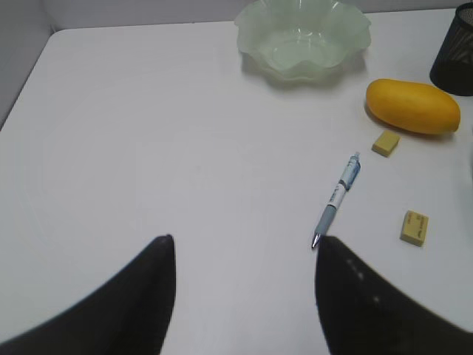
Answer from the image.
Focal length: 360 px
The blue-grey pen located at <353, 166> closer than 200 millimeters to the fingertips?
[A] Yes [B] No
B
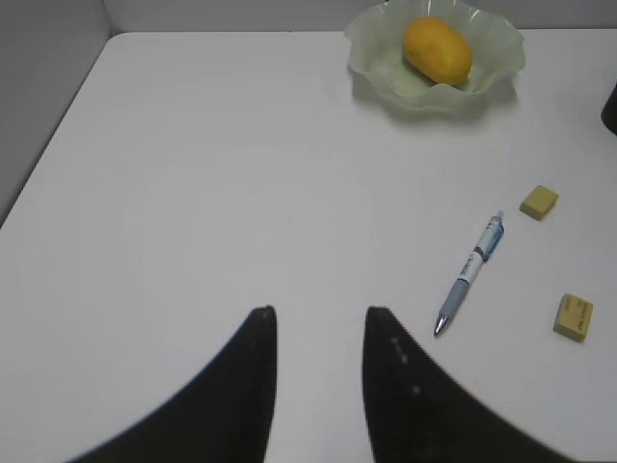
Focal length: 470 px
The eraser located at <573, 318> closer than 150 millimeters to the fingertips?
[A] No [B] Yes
A
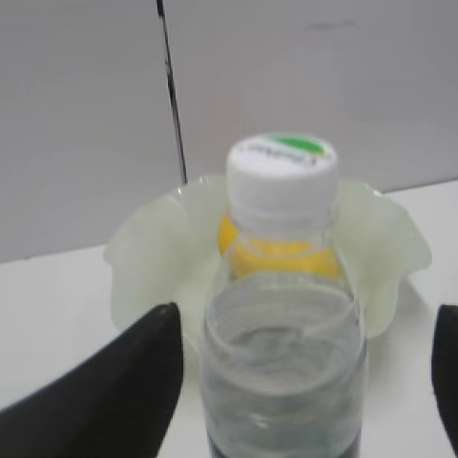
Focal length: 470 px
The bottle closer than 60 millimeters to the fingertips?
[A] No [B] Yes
B
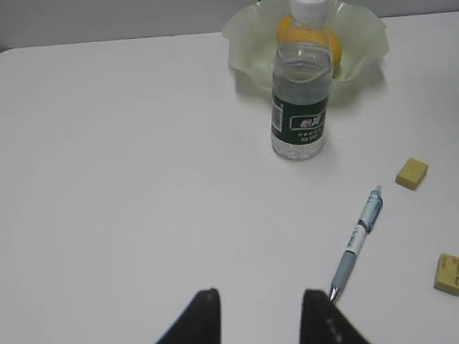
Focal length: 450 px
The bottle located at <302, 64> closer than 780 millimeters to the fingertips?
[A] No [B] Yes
B
